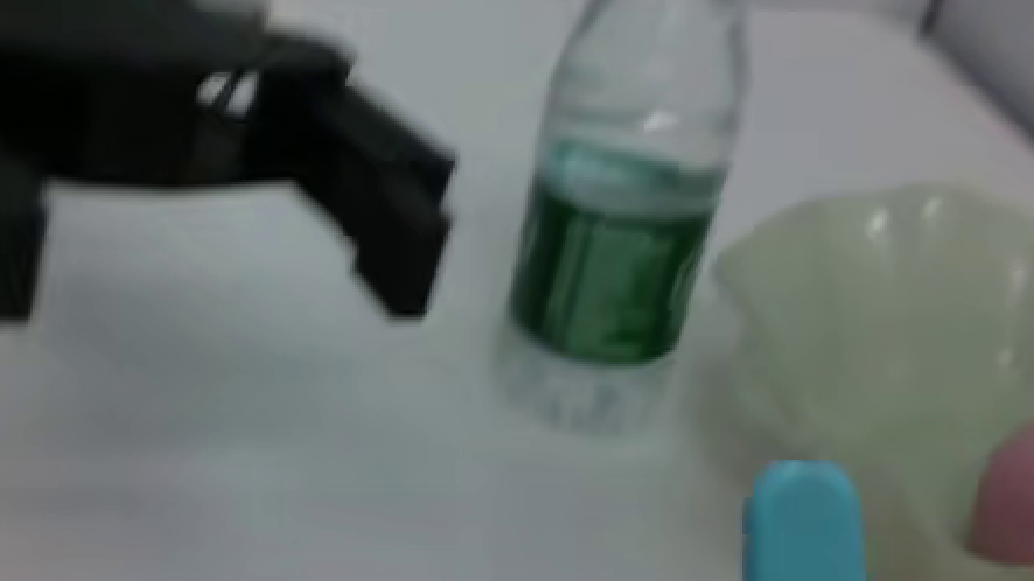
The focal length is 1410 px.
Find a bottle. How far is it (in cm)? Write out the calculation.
Position in the image: (650, 80)
Edge pixels: (547, 114), (729, 155)
Apparent span = sqrt((729 - 547)^2 + (155 - 114)^2) = 187 px
Real span ≈ 5.6 cm
Distance from the camera = focal length * real span / apparent span = 1410 * 5.6 / 187 = 42.2 cm
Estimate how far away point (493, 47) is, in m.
0.732
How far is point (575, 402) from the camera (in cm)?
45.6
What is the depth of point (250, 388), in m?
0.455
